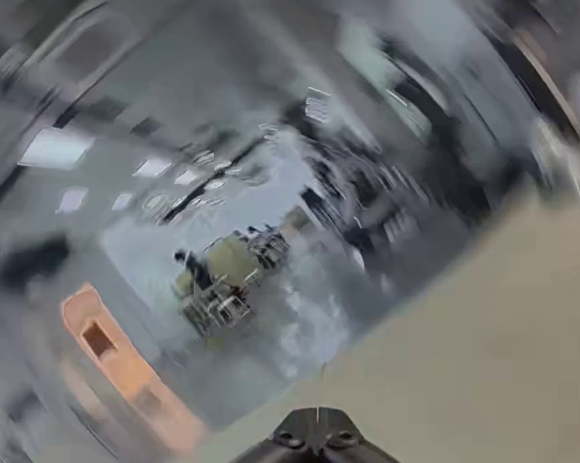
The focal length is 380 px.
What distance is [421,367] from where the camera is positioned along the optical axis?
795 millimetres

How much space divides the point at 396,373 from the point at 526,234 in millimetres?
622

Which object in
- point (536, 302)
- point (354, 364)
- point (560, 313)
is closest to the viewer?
point (560, 313)

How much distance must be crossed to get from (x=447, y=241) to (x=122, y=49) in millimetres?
3590

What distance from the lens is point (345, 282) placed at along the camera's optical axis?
4.098 m

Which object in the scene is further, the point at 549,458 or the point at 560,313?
the point at 560,313

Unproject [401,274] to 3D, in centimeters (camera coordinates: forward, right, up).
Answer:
(311.3, 94.2, -36.7)

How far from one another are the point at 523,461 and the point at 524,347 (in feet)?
0.887

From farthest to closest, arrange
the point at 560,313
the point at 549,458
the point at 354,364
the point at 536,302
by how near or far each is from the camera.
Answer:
the point at 354,364, the point at 536,302, the point at 560,313, the point at 549,458

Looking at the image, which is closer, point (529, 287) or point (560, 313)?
point (560, 313)

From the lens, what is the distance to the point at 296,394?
1063mm

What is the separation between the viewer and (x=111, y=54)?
324.6cm

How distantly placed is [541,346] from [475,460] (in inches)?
10.32

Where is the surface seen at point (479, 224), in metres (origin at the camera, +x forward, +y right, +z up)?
(2.625, 1.428, 0.064)

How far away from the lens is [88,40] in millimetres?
2871

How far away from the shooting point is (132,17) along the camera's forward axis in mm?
2963

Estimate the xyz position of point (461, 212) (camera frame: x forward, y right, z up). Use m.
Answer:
(2.687, 1.302, 0.155)

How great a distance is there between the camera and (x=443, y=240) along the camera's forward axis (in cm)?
318.0

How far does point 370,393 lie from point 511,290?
1.413ft

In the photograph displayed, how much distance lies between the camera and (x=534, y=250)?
0.907 meters

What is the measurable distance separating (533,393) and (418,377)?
29.9cm

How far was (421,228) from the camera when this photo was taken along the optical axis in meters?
3.615
